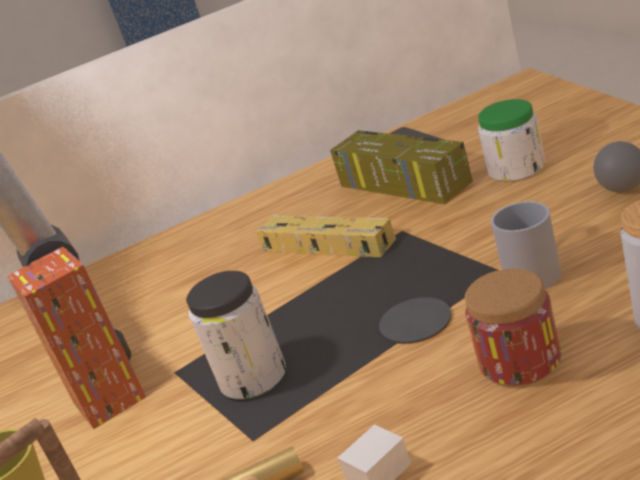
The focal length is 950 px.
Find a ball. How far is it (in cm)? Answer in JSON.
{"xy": [618, 166], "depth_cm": 120.7}
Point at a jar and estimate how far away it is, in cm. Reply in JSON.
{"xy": [235, 334], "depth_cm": 104.2}
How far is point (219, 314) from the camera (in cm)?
103.2
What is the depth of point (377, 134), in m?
1.474
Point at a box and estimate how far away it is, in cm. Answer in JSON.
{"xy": [403, 165], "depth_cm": 137.4}
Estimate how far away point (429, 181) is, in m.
1.353
